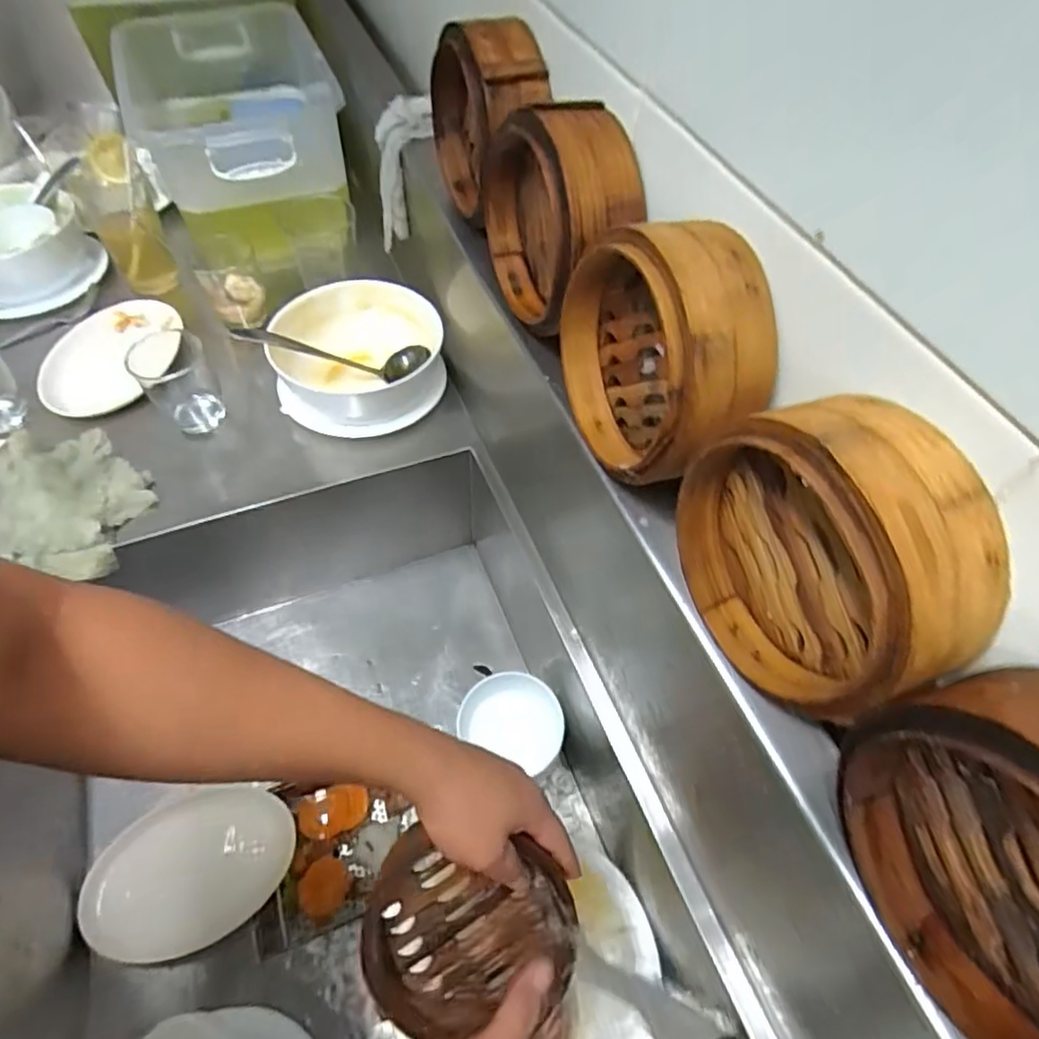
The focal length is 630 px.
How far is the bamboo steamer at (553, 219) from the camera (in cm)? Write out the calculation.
Edge pixels: (552, 103), (552, 336)
Physical span ~ 17.0 cm
Span in the image = 336 - 103 = 233 px
Depth = focal length * physical span / span in the image = 630 * 17.0 / 233 = 46.0 cm
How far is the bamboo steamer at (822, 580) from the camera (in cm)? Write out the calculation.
Edge pixels: (679, 558), (1010, 558)
Physical span ~ 15.9 cm
Span in the image = 1010 - 679 = 331 px
Depth = focal length * physical span / span in the image = 630 * 15.9 / 331 = 30.3 cm
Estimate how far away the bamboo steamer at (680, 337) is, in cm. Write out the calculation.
Edge pixels: (667, 221), (667, 481)
Physical span ~ 15.5 cm
Span in the image = 481 - 221 = 260 px
Depth = focal length * physical span / span in the image = 630 * 15.5 / 260 = 37.6 cm
